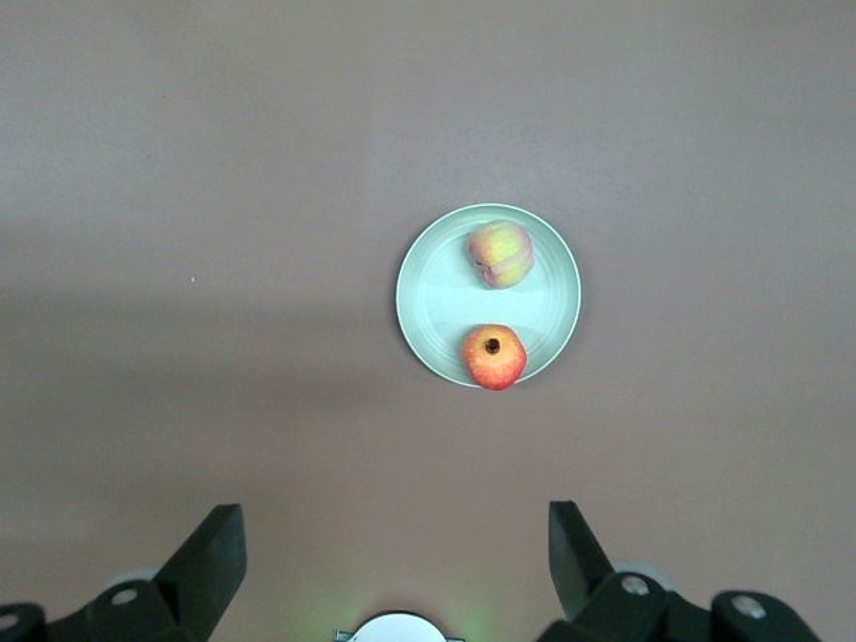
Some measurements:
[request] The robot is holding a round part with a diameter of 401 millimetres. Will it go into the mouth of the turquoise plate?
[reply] No
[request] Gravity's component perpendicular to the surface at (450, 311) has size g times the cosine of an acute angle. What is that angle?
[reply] Roughly 2°
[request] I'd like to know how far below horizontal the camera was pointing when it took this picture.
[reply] Roughly 81°
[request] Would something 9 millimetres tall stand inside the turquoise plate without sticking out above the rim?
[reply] Yes
